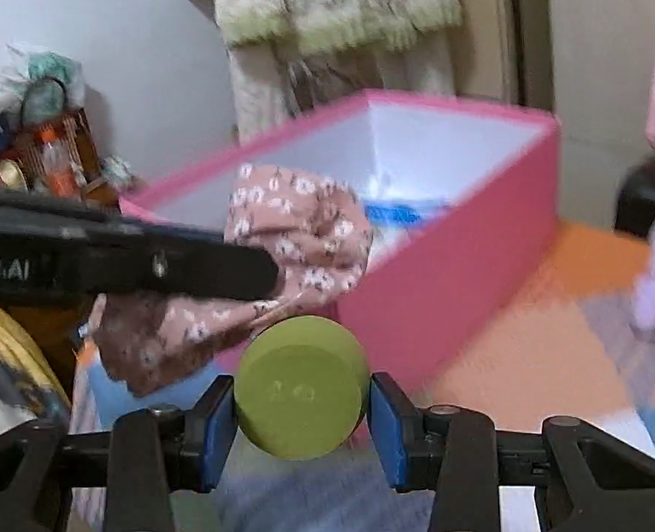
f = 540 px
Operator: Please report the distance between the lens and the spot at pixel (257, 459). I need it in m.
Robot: 0.295 m
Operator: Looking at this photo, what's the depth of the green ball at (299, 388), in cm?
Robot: 13.3 cm
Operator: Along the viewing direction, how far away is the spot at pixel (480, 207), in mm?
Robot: 319 mm
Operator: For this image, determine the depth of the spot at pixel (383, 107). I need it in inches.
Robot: 20.5 in
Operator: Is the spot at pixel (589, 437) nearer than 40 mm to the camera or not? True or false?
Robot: false
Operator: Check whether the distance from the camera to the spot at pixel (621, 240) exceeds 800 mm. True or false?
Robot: false
